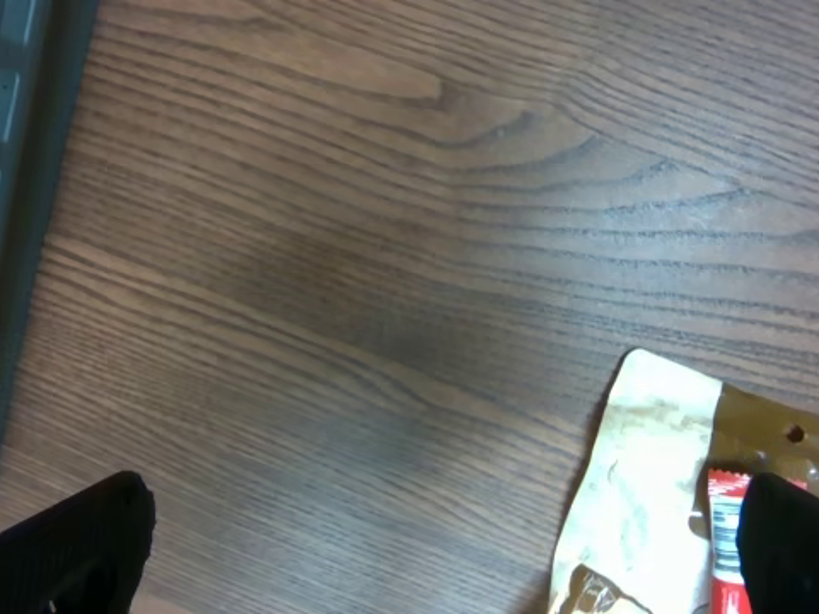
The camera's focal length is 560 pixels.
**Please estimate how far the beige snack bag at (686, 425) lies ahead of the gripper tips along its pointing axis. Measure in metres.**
0.123

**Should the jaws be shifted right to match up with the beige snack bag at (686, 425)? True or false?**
True.

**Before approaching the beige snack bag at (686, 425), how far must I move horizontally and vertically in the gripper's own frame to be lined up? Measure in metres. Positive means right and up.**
0.109, -0.080

